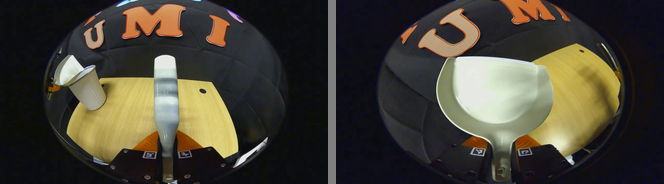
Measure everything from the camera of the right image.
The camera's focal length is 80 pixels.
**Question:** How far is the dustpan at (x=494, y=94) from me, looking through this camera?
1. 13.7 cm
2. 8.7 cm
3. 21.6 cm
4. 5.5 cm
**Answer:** 1

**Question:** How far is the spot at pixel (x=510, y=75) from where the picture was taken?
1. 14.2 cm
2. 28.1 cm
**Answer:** 1

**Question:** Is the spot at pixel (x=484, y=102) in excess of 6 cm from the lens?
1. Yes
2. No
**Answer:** 1

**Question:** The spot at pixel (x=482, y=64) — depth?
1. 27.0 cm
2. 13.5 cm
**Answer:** 2

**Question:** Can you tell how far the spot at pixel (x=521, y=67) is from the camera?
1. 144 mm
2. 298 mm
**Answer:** 1

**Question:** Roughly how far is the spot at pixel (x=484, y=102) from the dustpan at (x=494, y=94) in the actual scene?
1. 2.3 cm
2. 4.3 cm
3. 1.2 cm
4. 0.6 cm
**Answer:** 1

